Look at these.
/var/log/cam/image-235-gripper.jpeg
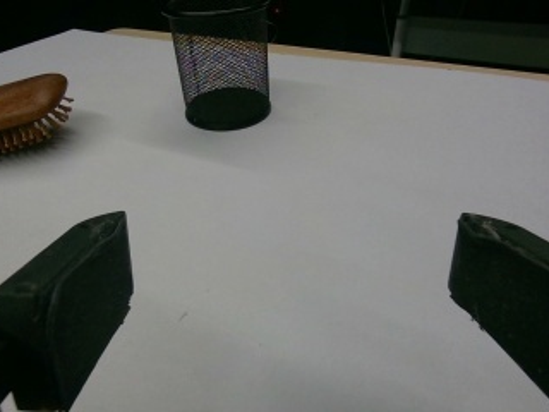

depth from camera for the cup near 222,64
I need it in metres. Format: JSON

{"value_m": 0.296}

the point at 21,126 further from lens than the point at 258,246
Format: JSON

{"value": true}

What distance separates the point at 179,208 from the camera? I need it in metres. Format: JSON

{"value_m": 0.251}

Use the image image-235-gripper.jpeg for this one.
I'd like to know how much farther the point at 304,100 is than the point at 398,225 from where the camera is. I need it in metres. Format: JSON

{"value_m": 0.142}

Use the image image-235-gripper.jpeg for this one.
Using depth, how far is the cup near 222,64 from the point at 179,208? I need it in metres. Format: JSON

{"value_m": 0.125}

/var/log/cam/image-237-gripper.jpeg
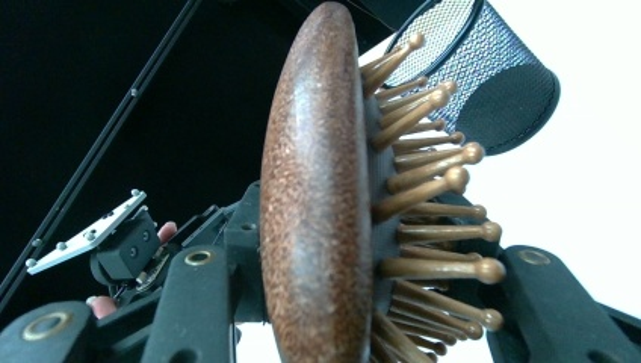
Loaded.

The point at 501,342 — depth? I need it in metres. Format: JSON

{"value_m": 0.064}

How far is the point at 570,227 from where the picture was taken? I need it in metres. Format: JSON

{"value_m": 0.185}

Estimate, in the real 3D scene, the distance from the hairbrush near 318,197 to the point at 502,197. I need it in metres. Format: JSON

{"value_m": 0.217}

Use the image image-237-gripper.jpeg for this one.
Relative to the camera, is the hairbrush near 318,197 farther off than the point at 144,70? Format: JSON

{"value": false}

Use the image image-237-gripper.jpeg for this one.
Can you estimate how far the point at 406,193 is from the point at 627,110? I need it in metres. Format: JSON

{"value_m": 0.204}

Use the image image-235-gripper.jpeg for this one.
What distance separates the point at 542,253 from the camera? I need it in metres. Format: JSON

{"value_m": 0.073}

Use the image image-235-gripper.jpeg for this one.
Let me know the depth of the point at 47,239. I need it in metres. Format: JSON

{"value_m": 0.231}

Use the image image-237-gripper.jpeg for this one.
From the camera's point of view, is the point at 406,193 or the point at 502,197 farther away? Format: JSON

{"value": "point at 502,197"}

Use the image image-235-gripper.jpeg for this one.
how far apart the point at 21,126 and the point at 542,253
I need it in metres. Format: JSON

{"value_m": 0.348}

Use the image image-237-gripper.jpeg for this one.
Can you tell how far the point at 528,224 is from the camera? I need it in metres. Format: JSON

{"value_m": 0.205}

